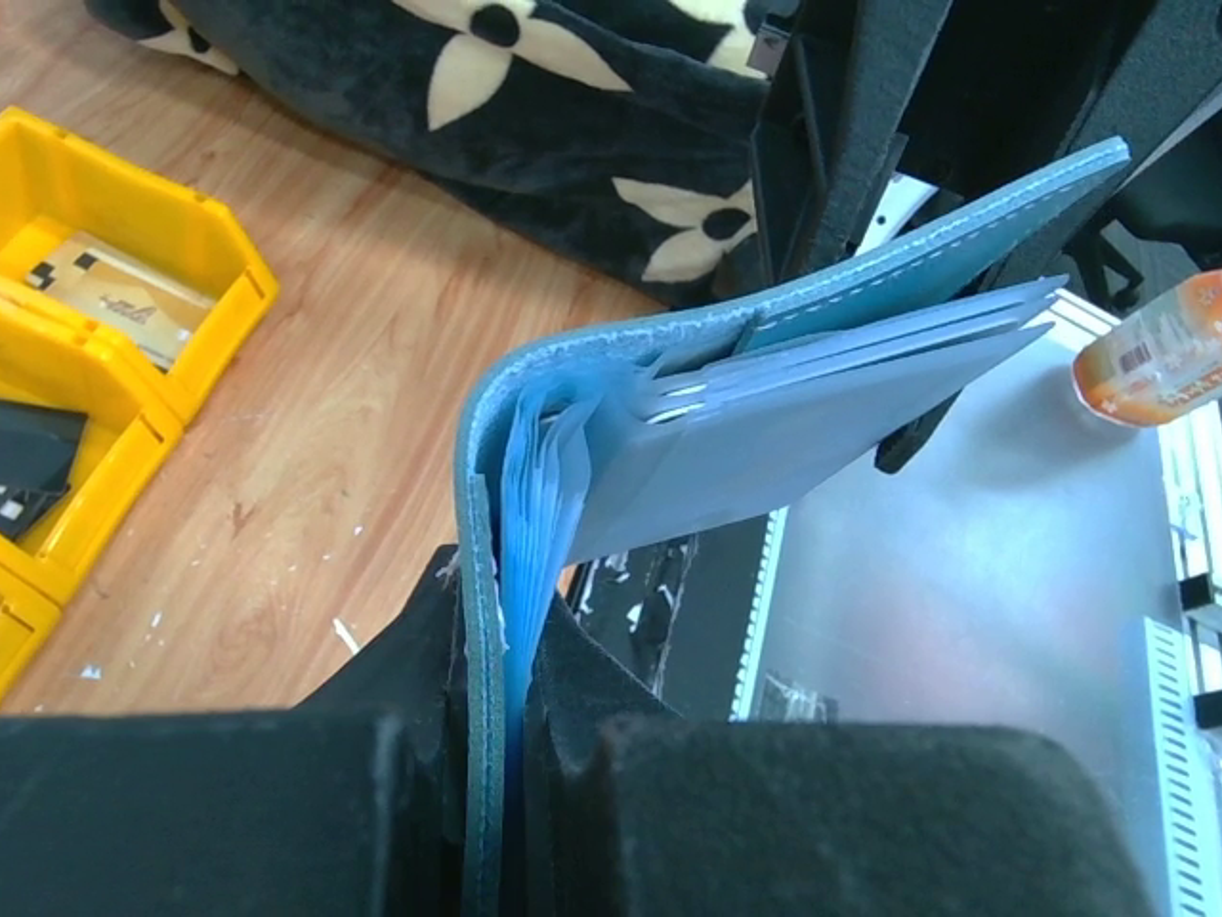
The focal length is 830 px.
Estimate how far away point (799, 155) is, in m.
0.164
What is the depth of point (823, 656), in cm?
57.0
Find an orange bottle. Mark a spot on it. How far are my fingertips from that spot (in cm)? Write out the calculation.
Where the fingertips would meet: at (501, 570), depth: about 14.9 cm
Orange bottle: at (1213, 335), depth: about 68.2 cm
Forward = object depth - fingertip depth = 68.2 - 14.9 = 53.3 cm
Right of the fingertips: about 59.4 cm
Down from the fingertips: about -12.9 cm
Straight-line distance = sqrt(forward^2 + right^2 + down^2) = sqrt(53.3^2 + 59.4^2 + (-12.9)^2) = 80.8 cm
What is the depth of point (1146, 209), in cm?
186.1
